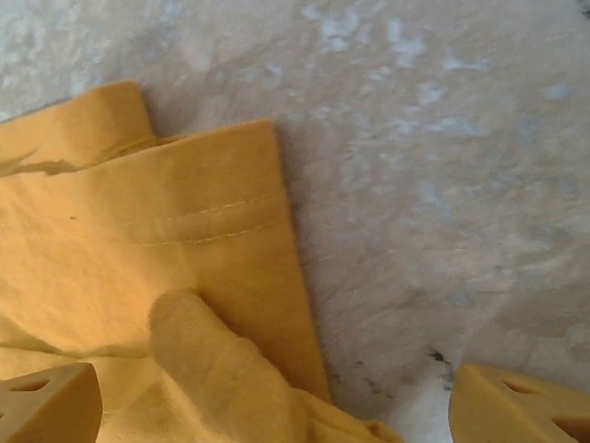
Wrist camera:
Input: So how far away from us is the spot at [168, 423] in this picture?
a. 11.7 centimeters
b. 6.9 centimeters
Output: a
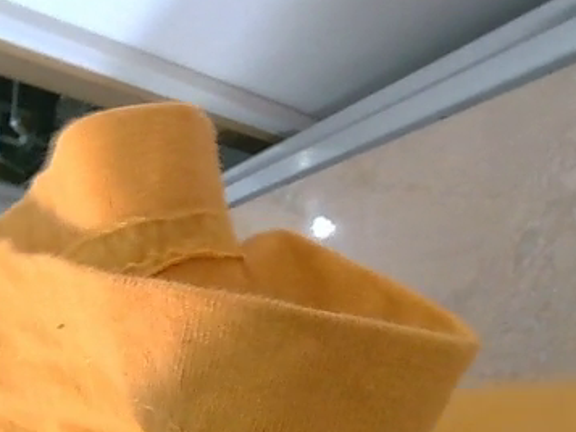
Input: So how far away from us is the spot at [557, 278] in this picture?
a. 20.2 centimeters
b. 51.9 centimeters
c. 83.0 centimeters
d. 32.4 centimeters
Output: d
